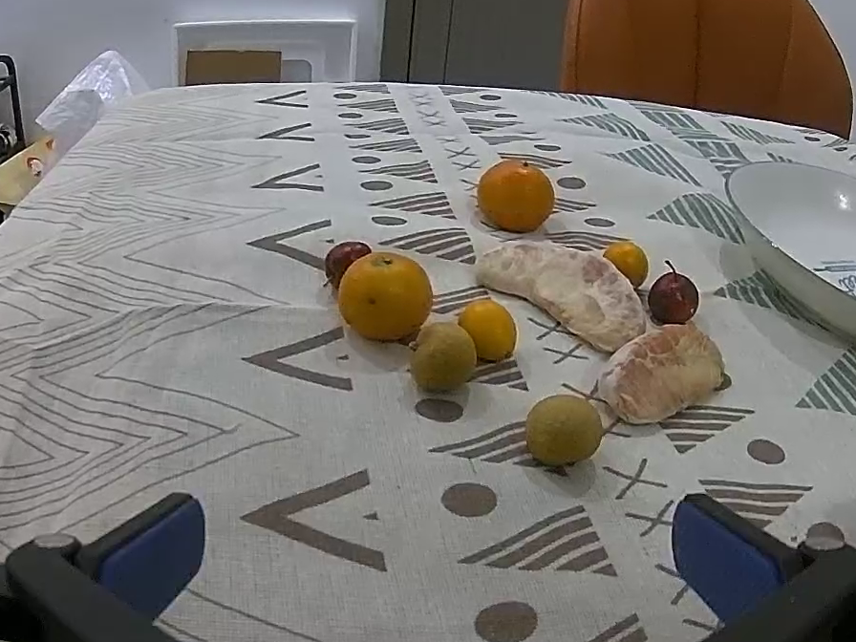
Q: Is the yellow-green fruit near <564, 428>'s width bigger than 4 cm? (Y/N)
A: N
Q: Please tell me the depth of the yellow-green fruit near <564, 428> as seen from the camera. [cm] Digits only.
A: 24.5
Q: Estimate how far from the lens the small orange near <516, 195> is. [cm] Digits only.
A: 38.3
